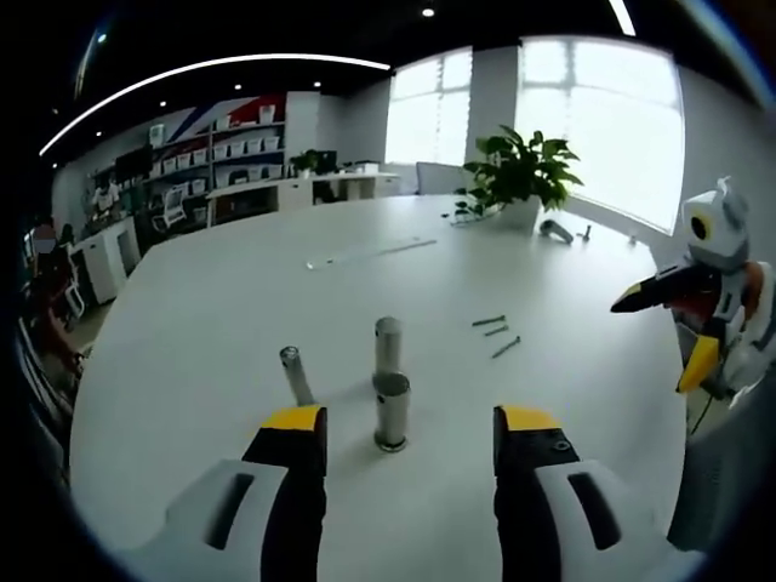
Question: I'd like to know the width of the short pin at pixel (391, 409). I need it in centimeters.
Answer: around 1.8 cm

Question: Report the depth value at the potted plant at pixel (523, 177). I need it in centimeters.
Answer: around 69.7 cm

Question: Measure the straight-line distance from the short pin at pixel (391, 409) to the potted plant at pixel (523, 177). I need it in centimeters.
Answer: around 81.1 cm

